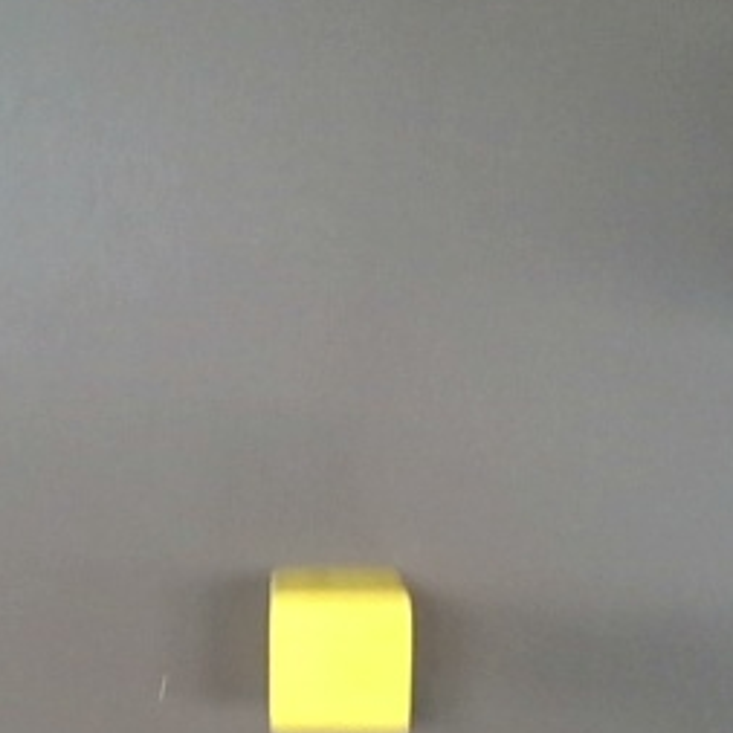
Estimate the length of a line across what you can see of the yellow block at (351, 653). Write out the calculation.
Real size ≈ 4.8 cm
Edge pixels: (270, 653), (409, 653)
Apparent size = 409 − 270 = 139 px
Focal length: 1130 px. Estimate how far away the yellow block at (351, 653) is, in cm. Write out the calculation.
Depth = focal length × real size ÷ apparent size = 1130 × 4.8 ÷ 139 = 39.0 cm
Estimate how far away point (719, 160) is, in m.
0.404
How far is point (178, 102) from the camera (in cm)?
41.8
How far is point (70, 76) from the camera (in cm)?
42.0
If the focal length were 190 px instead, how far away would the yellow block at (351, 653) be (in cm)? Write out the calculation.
Depth = focal length × real size ÷ apparent size = 190 × 4.8 ÷ 139 = 6.6 cm
